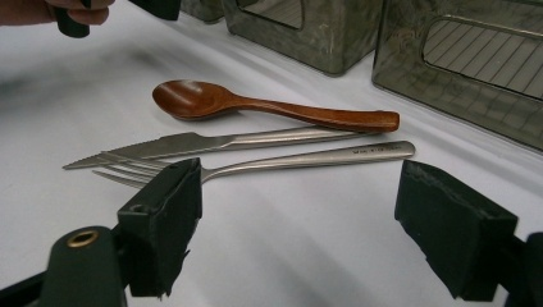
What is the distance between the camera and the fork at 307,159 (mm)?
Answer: 173 millimeters.
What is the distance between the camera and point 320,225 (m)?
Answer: 0.146 meters.
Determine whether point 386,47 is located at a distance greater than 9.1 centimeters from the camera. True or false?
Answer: True.
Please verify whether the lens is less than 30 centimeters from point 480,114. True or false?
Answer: True.
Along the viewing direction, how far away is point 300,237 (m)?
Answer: 0.144 meters.
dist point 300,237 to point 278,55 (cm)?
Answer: 17.9 centimeters.
